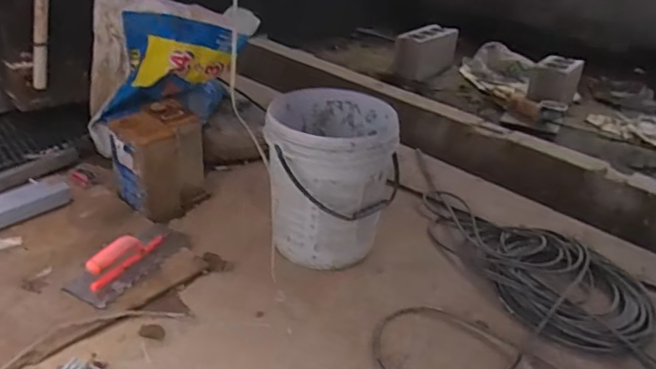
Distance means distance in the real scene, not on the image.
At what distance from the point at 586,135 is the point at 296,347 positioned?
4.775ft

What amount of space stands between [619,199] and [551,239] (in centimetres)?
43.5

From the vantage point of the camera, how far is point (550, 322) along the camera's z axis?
3.645 feet

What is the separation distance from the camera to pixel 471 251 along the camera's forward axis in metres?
1.312

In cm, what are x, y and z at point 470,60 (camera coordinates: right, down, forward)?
(68.6, -59.5, 253.8)

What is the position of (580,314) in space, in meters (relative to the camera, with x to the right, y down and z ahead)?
(0.537, 0.278, 1.136)

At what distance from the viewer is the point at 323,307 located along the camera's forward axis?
1.120m

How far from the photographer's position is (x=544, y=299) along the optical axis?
1147 mm

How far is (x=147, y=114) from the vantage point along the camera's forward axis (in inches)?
51.67

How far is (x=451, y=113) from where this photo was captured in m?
1.964

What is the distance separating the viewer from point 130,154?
1278 mm

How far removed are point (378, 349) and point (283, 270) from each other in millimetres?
285

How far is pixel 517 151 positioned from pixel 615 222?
38.8cm

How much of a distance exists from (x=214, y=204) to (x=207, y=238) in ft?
0.525

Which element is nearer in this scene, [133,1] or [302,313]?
[302,313]

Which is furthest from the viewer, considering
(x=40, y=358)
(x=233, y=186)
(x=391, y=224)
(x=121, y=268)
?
(x=233, y=186)

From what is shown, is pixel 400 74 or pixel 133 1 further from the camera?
pixel 400 74

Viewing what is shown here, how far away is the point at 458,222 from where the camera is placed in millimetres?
1412

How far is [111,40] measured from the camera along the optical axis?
147.0 centimetres

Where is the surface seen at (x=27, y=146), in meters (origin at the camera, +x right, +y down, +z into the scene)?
(-0.868, -0.111, 1.538)

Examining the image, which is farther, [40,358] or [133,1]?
[133,1]

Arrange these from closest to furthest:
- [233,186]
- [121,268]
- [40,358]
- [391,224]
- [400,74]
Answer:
[40,358] → [121,268] → [391,224] → [233,186] → [400,74]

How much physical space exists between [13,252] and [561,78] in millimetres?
1833
